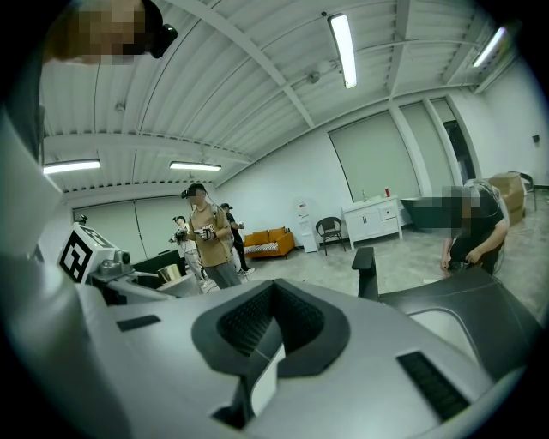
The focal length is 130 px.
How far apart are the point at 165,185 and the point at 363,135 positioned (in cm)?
526.8

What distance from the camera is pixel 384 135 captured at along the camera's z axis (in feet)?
6.609

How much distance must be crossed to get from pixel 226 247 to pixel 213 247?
5.05 inches

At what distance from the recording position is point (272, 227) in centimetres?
363.0

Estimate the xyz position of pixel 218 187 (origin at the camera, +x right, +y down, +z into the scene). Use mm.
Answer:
(-2058, -1076, 4473)

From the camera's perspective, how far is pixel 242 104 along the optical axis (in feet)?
5.331

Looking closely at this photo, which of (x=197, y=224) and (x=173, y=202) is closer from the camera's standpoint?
(x=197, y=224)

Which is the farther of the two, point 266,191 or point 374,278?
point 266,191

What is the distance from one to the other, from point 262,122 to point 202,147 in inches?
51.41

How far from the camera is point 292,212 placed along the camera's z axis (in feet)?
10.763

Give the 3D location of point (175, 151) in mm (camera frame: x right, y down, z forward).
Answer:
(-1758, -1162, 1825)

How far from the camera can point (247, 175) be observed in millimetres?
3789

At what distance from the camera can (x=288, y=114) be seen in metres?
2.173

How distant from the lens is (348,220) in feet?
7.251

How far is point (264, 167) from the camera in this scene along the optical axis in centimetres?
347.7

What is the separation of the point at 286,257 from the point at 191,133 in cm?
319.8

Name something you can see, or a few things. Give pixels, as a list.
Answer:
- bottle [170,275]

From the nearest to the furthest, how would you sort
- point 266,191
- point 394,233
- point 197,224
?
point 197,224, point 394,233, point 266,191
